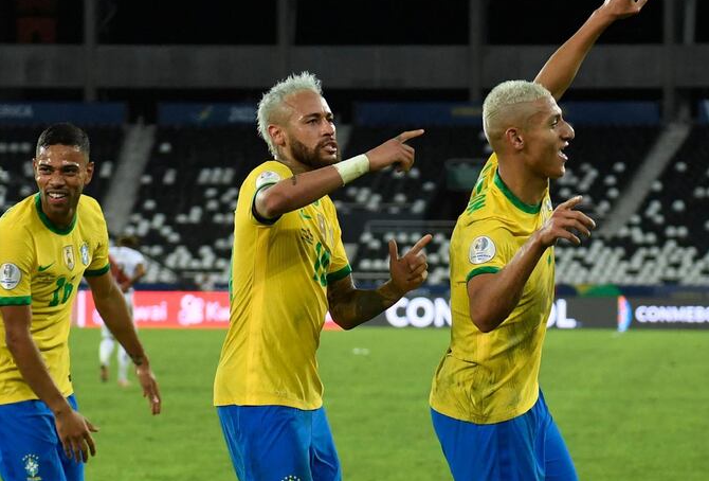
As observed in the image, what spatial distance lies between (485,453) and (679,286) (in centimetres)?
5926

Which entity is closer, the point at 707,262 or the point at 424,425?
the point at 424,425

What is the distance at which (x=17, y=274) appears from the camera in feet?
41.0

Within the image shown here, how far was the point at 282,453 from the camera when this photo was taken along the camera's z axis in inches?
416

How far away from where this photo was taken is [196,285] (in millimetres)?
71849

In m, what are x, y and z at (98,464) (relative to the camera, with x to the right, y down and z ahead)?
(-2.23, 1.95, 24.03)

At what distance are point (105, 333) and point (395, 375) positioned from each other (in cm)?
457

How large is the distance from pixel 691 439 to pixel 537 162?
58.0ft

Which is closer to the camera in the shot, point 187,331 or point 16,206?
point 16,206

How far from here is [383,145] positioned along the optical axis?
10.4 meters

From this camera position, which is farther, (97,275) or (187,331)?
(187,331)

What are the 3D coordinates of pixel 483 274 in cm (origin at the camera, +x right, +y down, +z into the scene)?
(45, 12, 965)

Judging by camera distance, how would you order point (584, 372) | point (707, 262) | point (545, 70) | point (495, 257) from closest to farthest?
point (495, 257) < point (545, 70) < point (584, 372) < point (707, 262)

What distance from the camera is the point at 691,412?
31.9 m

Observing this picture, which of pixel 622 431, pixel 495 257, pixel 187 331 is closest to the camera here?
pixel 495 257

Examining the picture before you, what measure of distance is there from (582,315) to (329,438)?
53.3 m

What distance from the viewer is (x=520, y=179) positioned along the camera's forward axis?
1027cm

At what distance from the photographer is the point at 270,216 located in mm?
10303

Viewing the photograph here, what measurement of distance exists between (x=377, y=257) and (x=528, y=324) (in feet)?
227

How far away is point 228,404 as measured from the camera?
10801 mm

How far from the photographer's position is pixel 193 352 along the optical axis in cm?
4904

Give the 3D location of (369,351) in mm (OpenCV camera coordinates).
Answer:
(281, 2029, 50530)

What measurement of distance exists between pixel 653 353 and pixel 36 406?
37447 millimetres
